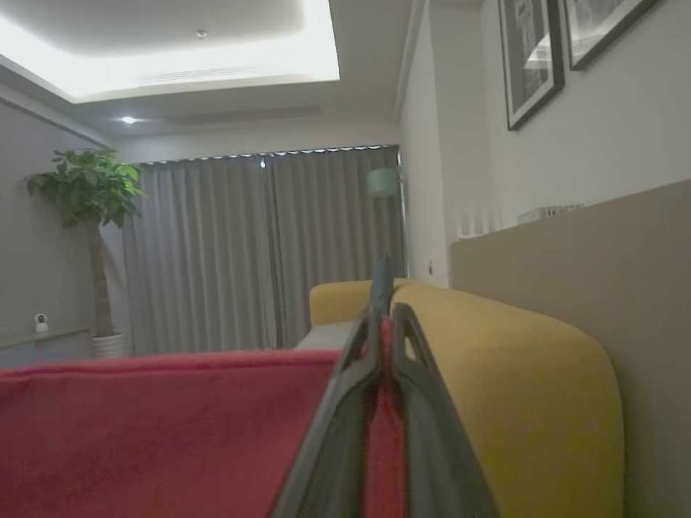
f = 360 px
Q: what's the gap in depth from the spot at (618, 29) to the spot at (514, 124)
Use metres. Return JSON.
A: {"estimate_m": 0.65}
Q: what's the gap in depth from the spot at (466, 41) to the spot at (283, 52)
Use metres. Return JSON.
A: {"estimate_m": 1.10}
Q: what's the gap in depth from the spot at (488, 424) to the spot at (97, 96)
Use metres. Return JSON.
A: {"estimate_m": 2.74}
Q: I want to know how far the spot at (238, 263) is from the camera. Use metres. Return JSON.
A: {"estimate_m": 3.96}
Q: Roughly how far is the spot at (488, 424) from the spot at (238, 263) in the actual scene in metres? Return JSON.
A: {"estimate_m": 3.70}
Q: Give the 3D distance separating the spot at (97, 96) and the spot at (514, 124). Use metres. Return JSON.
A: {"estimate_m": 3.43}
Q: Taking depth into account, what's the distance between the spot at (466, 41) and the spot at (618, 29) in metres? Return JSON.
A: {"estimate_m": 1.20}
